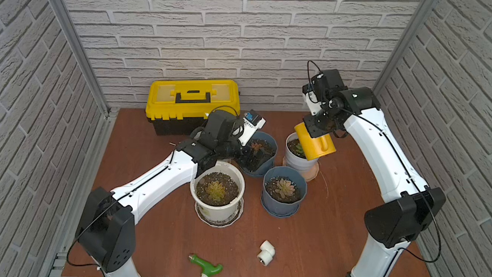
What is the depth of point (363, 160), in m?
1.07
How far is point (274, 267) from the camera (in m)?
0.82
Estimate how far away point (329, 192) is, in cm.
98.5
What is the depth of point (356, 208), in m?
0.94
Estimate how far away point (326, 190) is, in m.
0.99
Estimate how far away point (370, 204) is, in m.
0.95
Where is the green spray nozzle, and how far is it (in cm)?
(209, 270), 80.2 cm
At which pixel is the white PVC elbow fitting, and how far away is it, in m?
(267, 251), 0.820 m
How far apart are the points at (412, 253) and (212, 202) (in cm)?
51.7
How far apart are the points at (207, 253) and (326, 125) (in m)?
0.52
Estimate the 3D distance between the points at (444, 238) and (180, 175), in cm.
84.0
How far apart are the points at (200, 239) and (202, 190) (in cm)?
15.9
